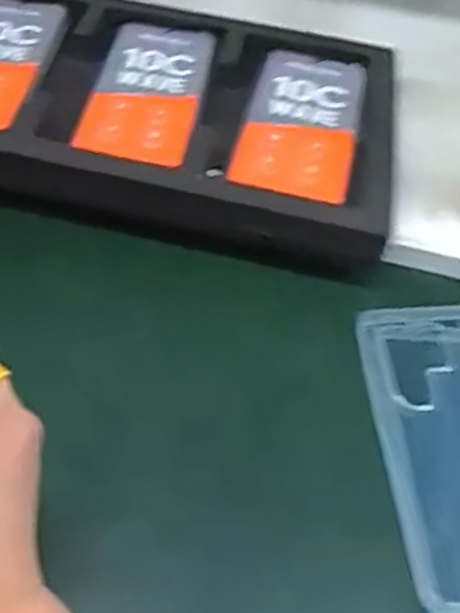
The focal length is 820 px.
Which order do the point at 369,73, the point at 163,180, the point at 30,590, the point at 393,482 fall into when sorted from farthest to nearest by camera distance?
the point at 369,73
the point at 163,180
the point at 393,482
the point at 30,590

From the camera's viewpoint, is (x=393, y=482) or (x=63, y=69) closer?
(x=393, y=482)

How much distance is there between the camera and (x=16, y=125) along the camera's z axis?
52.9cm

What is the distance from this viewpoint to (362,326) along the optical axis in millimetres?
518

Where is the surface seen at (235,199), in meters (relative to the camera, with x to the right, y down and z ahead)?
(0.003, -0.066, 0.505)

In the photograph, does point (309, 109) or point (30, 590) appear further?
point (309, 109)

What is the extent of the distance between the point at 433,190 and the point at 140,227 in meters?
0.204

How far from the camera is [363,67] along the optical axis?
2.089ft

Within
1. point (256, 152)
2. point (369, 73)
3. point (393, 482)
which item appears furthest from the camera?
point (369, 73)

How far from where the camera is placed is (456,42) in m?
0.725

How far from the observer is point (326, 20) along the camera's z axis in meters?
0.708

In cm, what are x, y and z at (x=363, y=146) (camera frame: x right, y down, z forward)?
(9.4, -11.3, 57.9)

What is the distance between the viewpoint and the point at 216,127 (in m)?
0.562

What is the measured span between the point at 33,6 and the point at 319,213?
1.021 ft

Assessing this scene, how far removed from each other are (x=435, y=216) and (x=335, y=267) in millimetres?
88

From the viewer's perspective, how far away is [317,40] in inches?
25.41

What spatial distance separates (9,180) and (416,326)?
270mm

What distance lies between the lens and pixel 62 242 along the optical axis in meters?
0.539

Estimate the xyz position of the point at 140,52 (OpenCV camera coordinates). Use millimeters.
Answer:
(-68, -195, 610)

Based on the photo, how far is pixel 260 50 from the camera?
2.085ft

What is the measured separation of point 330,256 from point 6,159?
0.709ft

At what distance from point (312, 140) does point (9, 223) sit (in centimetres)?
21.5

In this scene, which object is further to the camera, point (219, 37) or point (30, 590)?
point (219, 37)
